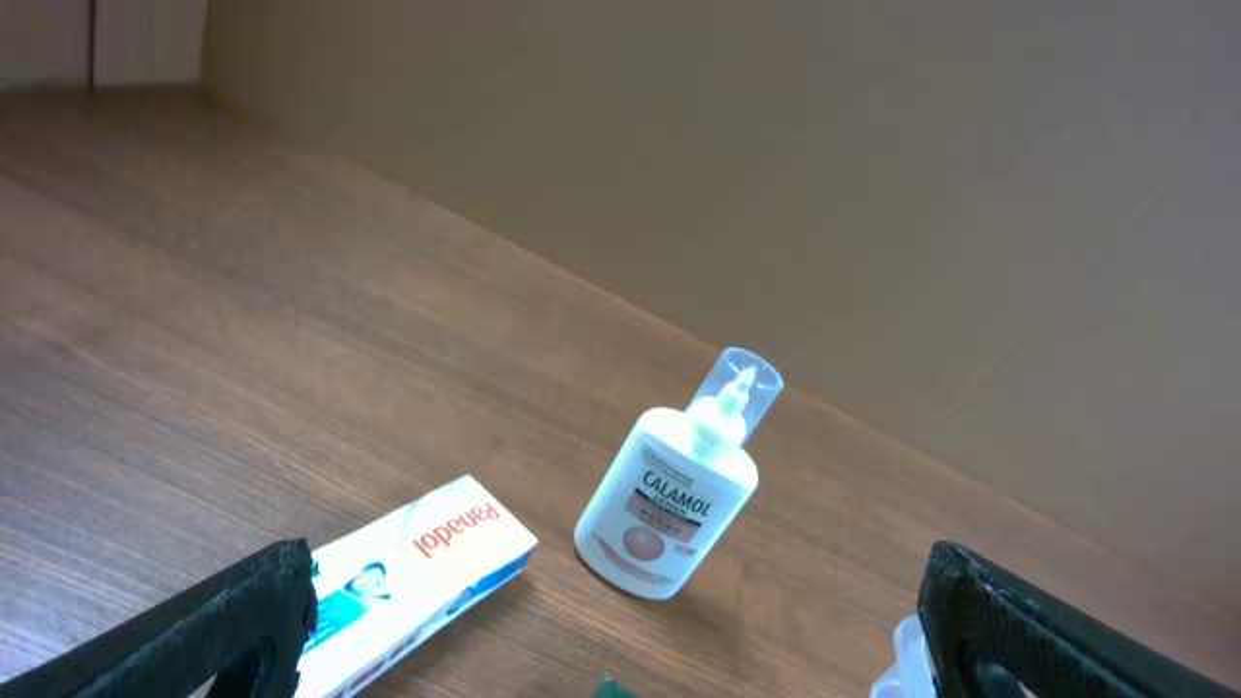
> Do you think the bottle at (677, 499) is too wide for the gripper fingers if they open to 0.1 meters? Reply YES or NO.
NO
> right or left: to end up in the horizontal centre of the frame, which way does the Panadol box at (417, 559) move?
Right
> In this image, would the Panadol box at (417, 559) be right or left of the bottle at (677, 499)?
Left
